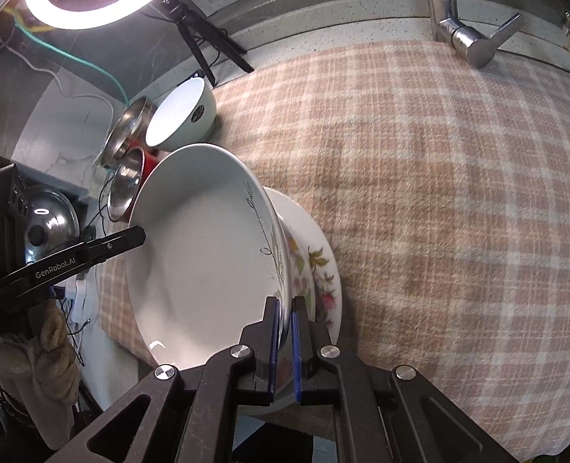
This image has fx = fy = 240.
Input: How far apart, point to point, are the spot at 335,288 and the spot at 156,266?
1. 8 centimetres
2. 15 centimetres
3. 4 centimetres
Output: 2
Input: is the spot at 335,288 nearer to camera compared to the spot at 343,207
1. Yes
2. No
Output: 1
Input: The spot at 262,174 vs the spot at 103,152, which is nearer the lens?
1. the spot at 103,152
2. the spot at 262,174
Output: 2
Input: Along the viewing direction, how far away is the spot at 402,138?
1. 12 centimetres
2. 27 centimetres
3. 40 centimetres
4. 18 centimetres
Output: 4
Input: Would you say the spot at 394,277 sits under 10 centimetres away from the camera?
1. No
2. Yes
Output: 1
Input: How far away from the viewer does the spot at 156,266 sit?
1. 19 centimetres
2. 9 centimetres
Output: 1
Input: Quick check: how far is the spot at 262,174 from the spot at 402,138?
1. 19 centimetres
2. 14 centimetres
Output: 2
